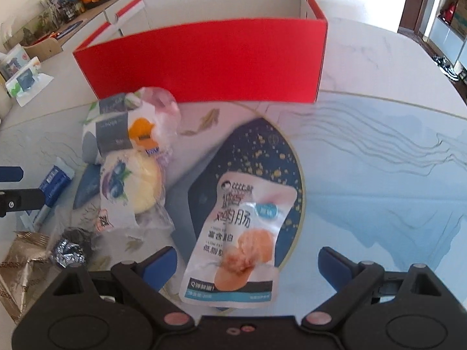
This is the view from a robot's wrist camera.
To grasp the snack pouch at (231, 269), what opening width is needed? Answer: 6 centimeters
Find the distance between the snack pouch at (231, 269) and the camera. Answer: 17 centimeters
